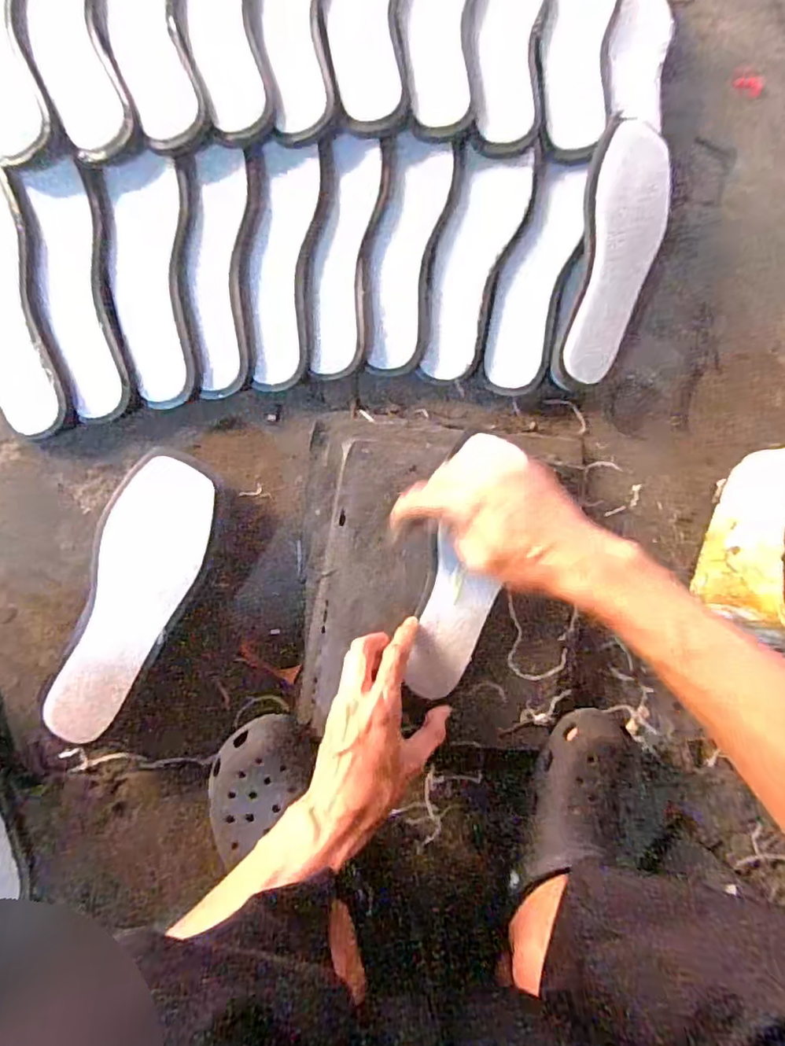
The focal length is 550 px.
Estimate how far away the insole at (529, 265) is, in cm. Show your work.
Opposite edges: (568, 166), (501, 393)
True span ≈ 23.6 cm
Apparent span = √((568 - 501)² + (393 - 166)²) = 237 px
Distance = focal length × true span / apparent span = 550 × 23.6 / 237 = 54.8 cm
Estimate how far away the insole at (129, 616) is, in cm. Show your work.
Opposite edges: (178, 456), (86, 745)
True span ≈ 25.9 cm
Apparent span = √((178 - 86)² + (745 - 456)²) = 303 px
Distance = focal length × true span / apparent span = 550 × 25.9 / 303 = 47.0 cm
